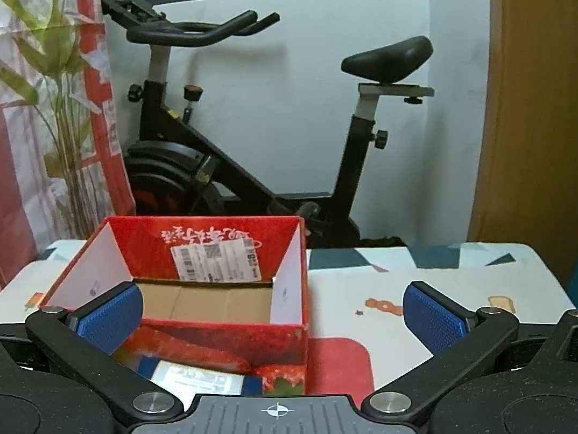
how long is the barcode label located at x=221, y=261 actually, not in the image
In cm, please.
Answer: 12.7 cm
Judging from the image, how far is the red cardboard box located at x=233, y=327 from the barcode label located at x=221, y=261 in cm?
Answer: 22.9 cm
